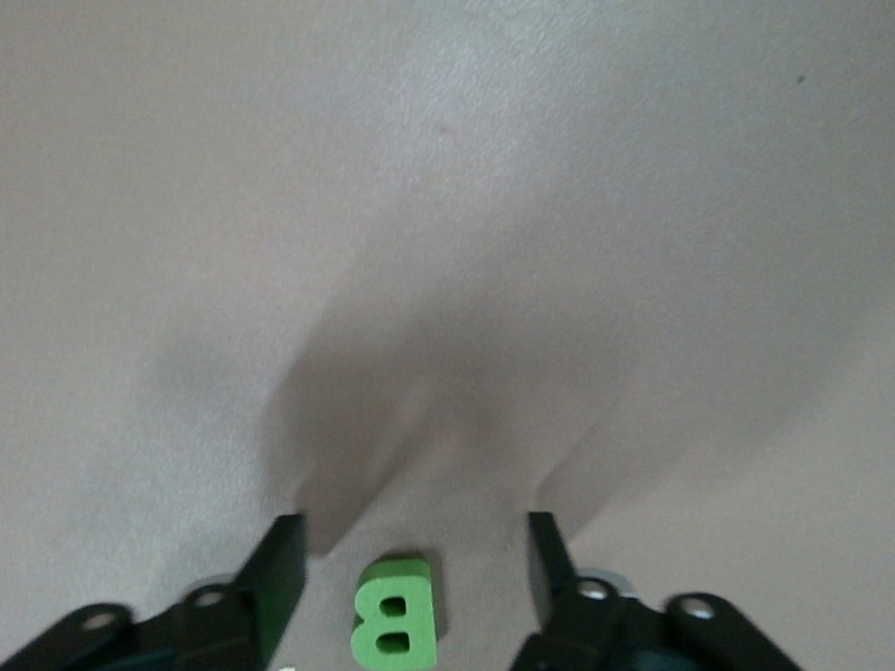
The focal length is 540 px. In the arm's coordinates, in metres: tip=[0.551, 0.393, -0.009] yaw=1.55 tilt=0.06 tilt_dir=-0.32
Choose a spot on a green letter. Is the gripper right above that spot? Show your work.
Green letter: pixel (393, 639)
Going straight down, the gripper lands at: (414, 534)
Offset right in the image ~ -0.006 m
Offset up in the image ~ -0.028 m
Image right, in the arm's axes = (cos(yaw), sin(yaw)) = (cos(1.55), sin(1.55)) = (0.021, 1.000)
Image up, in the arm's axes = (-sin(yaw), cos(yaw)) = (-1.000, 0.021)
Move = offset right * image right + offset up * image up = -0.006 * (0.021, 1.000) + (-0.028) * (-1.000, 0.021) = (0.028, -0.007) m
New position = tip + move = (0.551, 0.393) + (0.028, -0.007) = (0.579, 0.386) m
Length of the move = sqrt(0.028**2 + (-0.007)**2) = 0.029 m
Lined up (within 0.02 m)? 0.029 >= 0.02, so no
